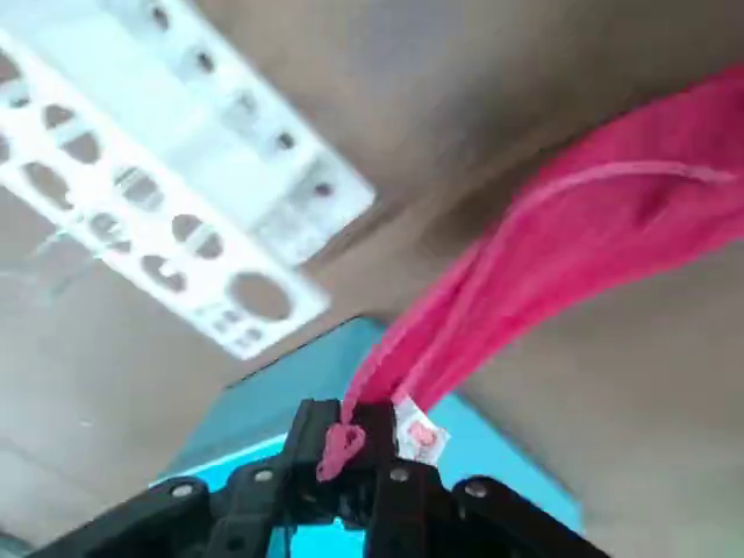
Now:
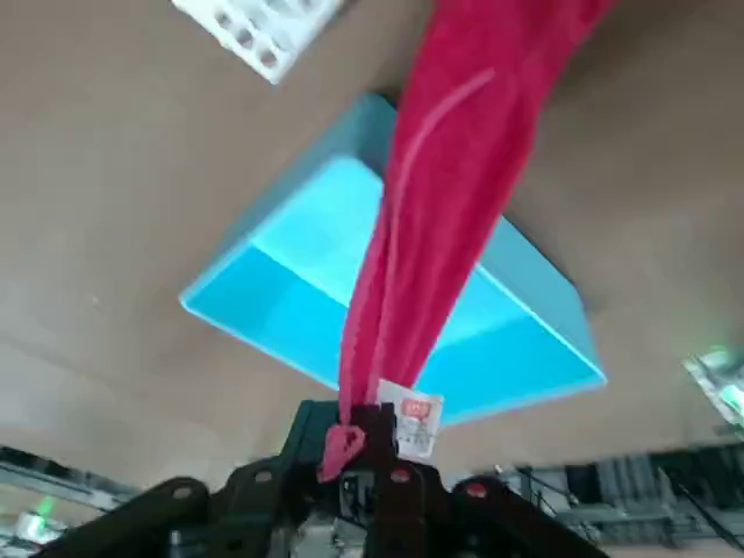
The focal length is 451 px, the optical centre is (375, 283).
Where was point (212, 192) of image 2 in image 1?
[206, 363]
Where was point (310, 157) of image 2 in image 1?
[296, 375]
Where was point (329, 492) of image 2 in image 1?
moved
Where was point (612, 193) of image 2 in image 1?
[613, 430]
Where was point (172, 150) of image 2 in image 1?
[171, 327]
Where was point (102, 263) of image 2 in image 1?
[98, 397]
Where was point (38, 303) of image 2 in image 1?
[34, 417]
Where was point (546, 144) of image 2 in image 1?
[543, 381]
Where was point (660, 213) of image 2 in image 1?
[667, 455]
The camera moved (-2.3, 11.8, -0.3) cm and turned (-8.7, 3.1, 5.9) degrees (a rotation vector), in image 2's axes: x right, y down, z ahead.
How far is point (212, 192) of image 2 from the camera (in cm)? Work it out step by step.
Same point in image 1: (206, 363)
Lens distortion: small
With the camera's turn undone = (206, 363) rotated by (8.7, -3.1, -5.9) degrees = (187, 313)
Disparity in y = 313 - 192 = 121 px
Pixels from centre = 313 - 283 = 30 px
Depth = (focal length · move down - pixels from centre · move ahead) / disparity = (451 · 11.8 - 30 · (-0.3)) / 121 = (5321.8 - (-9)) / 121 = 5330.8 / 121 = 44.1 cm
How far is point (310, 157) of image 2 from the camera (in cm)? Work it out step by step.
Same point in image 1: (296, 375)
Lens distortion: small
With the camera's turn undone = (296, 375) rotated by (8.7, -3.1, -5.9) degrees = (279, 315)
Disparity in y = 315 - 157 = 158 px
Pixels from centre = 315 - 283 = 32 px
Depth = (focal length · move down - pixels from centre · move ahead) / disparity = (451 · 11.8 - 32 · (-0.3)) / 158 = (5321.8 - (-9.6)) / 158 = 5331.4 / 158 = 33.7 cm
